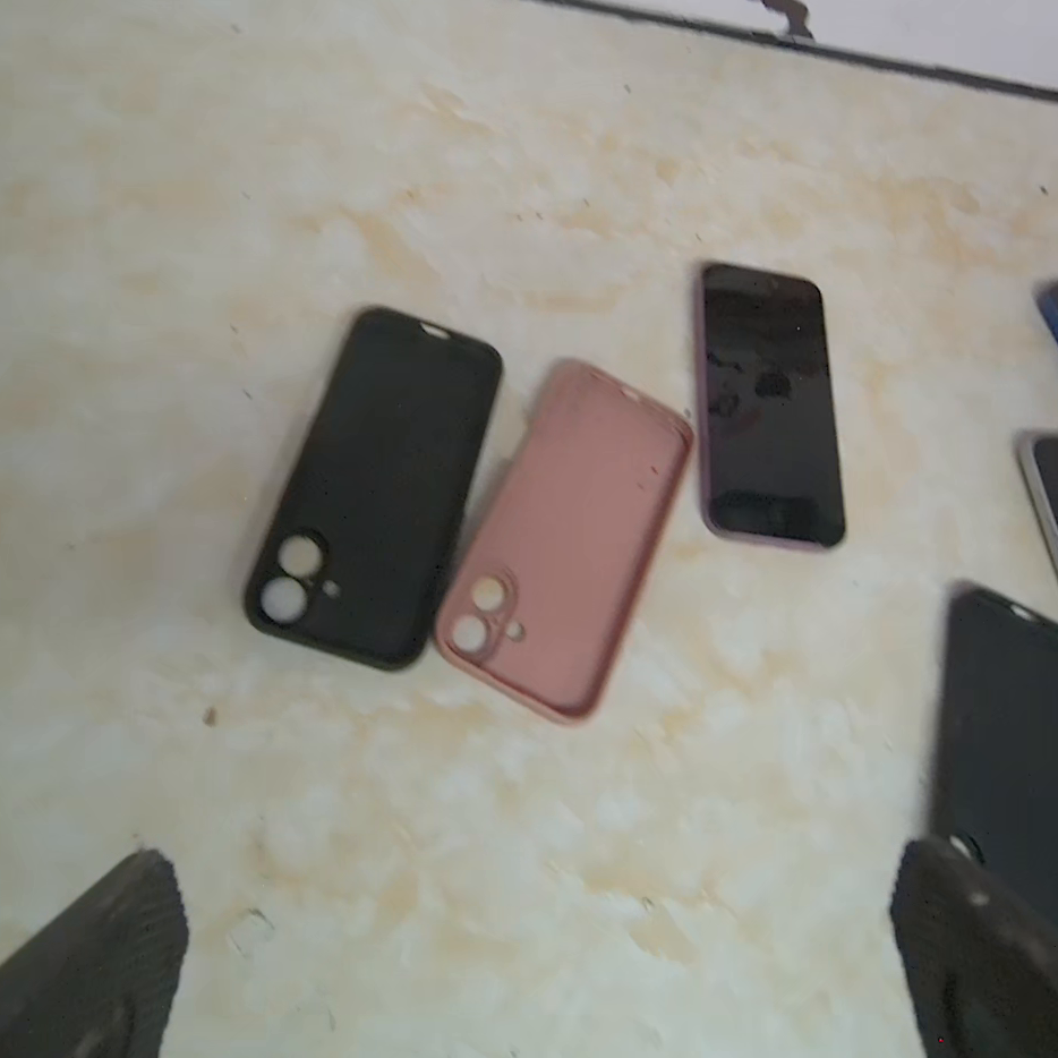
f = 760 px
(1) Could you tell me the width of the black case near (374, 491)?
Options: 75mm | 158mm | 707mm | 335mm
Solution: 75mm
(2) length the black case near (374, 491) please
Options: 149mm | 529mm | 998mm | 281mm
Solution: 149mm
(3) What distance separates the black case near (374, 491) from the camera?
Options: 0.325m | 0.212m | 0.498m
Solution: 0.325m
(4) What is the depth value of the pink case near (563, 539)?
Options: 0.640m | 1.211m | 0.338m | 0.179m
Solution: 0.338m
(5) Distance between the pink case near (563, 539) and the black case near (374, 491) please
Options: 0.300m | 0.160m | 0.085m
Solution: 0.085m
